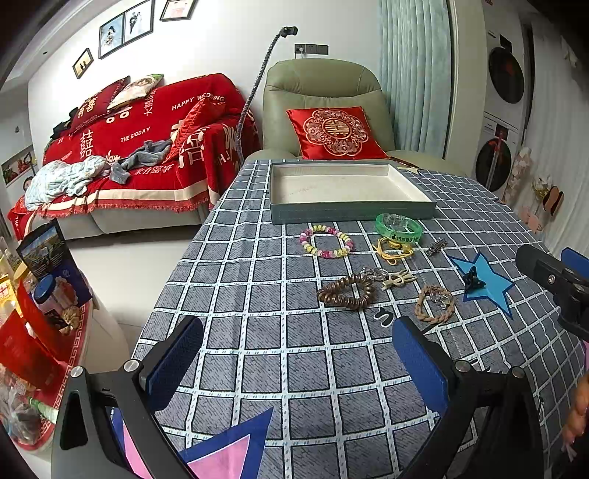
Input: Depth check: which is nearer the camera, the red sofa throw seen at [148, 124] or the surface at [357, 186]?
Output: Closer: the surface at [357, 186]
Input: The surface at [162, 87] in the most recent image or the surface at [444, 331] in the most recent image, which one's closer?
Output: That would be the surface at [444, 331] in the most recent image.
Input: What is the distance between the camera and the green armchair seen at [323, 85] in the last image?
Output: Approximately 41.3 inches.
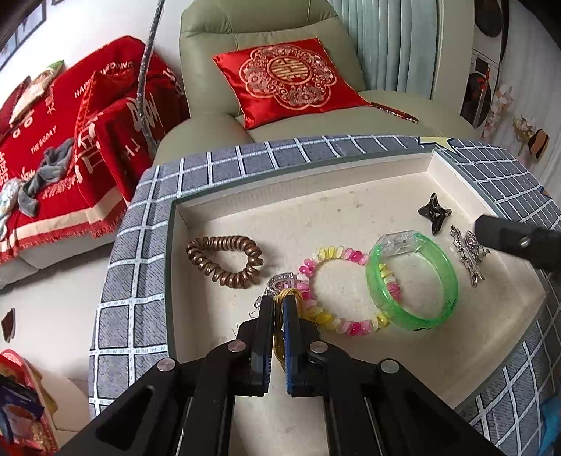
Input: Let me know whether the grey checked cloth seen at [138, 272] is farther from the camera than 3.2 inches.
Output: Yes.
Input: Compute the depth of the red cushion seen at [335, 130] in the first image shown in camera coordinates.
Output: The red cushion seen at [335, 130] in the first image shown sits about 37.4 inches away.
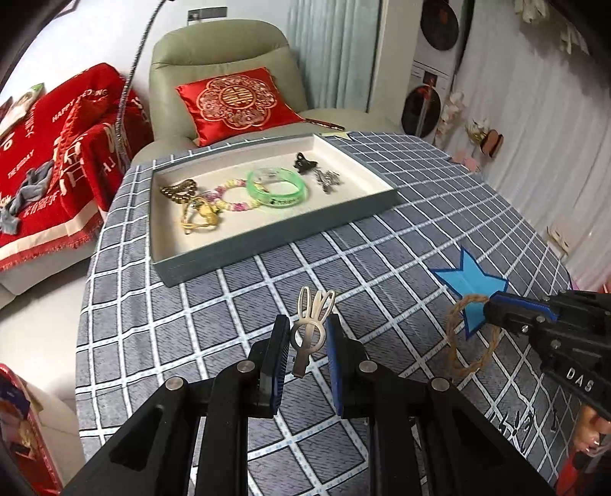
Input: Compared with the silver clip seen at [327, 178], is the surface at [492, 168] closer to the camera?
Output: No.
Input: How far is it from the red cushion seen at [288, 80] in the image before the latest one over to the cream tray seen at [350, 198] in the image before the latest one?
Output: Looks like 22.8 inches.
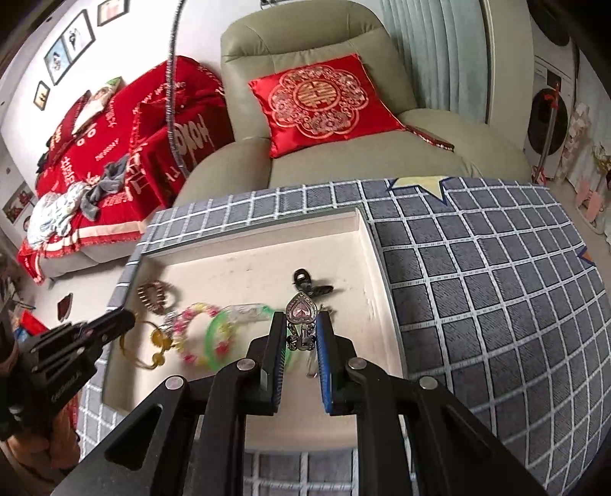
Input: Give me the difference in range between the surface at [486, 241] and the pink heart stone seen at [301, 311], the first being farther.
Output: By about 3.0 inches.
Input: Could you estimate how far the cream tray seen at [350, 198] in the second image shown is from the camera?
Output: Roughly 8.2 inches.
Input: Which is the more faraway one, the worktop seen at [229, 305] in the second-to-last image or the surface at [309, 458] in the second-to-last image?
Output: My answer is the worktop seen at [229, 305] in the second-to-last image.
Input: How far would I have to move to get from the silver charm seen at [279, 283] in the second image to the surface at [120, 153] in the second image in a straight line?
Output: ~25.0 inches
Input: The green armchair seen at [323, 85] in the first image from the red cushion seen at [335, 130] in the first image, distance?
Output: Roughly 15.8 inches.
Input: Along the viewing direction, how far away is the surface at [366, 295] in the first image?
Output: Estimated at 9.1 inches.
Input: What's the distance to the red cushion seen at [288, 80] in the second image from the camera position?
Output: I'd estimate 23.5 inches.
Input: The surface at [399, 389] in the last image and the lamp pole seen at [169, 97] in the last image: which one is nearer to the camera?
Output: The surface at [399, 389] in the last image is nearer the lens.
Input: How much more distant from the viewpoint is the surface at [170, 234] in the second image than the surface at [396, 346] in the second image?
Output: Close to 1.6 inches.
